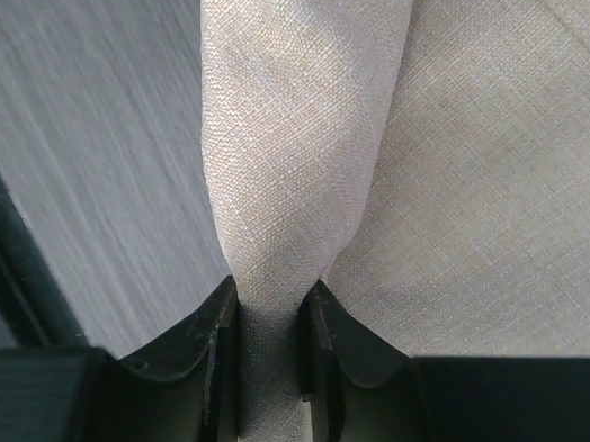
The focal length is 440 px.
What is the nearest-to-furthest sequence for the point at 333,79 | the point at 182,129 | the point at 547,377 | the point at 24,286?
the point at 547,377 → the point at 333,79 → the point at 182,129 → the point at 24,286

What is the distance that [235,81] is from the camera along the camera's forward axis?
0.114m

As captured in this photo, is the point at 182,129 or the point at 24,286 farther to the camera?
the point at 24,286

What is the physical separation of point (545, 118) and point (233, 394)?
0.110 m

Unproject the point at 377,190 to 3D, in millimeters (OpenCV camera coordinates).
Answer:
(26, -9, 139)

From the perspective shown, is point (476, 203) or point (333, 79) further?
point (476, 203)

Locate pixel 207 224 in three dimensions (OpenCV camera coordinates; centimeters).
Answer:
(-3.1, 0.1, 15.8)

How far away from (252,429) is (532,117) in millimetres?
118

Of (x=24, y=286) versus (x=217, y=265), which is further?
(x=24, y=286)

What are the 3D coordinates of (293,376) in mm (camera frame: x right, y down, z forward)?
(-1, 45, 126)

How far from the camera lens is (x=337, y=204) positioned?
0.390ft

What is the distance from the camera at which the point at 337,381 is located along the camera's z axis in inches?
2.86

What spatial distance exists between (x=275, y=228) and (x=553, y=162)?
0.259 ft

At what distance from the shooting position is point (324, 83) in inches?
4.34

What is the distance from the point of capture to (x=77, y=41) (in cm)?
15.4

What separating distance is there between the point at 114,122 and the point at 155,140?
0.018 m

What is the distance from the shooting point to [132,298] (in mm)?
176

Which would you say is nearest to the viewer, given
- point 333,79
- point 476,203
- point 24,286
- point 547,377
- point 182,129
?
point 547,377

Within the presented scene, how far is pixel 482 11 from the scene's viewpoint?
0.391ft

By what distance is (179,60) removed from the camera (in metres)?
0.146

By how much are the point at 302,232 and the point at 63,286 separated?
0.409 feet

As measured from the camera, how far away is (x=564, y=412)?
3.1 centimetres

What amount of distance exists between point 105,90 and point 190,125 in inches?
1.40
